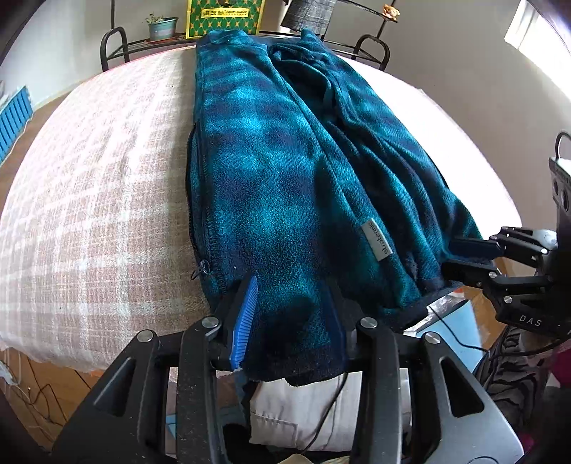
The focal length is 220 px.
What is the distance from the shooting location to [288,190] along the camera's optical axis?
152mm

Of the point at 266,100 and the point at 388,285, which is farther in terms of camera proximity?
the point at 266,100

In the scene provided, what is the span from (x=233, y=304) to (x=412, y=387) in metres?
0.081

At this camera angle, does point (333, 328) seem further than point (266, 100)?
No

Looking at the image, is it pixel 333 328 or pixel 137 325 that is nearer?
pixel 333 328

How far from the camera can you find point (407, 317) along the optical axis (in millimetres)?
110

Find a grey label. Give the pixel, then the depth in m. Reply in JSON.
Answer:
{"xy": [379, 241], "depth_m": 0.131}

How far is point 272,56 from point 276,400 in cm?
52.7

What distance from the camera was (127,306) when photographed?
0.122 metres

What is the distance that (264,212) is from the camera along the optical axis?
13.9 cm

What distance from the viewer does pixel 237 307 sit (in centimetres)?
8.5

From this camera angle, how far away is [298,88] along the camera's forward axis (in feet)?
0.816

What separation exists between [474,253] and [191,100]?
0.355m

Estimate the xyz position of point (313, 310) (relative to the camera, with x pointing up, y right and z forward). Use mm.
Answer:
(-48, 15, 116)

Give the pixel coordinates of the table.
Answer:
[89, 200]

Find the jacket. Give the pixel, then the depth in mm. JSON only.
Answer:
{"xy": [286, 171], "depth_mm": 159}

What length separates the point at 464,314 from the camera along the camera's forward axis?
1.446 feet

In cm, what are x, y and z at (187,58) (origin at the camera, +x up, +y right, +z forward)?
(34.3, -20.5, 31.8)

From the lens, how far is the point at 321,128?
7.72 inches

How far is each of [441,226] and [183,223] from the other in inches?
8.95
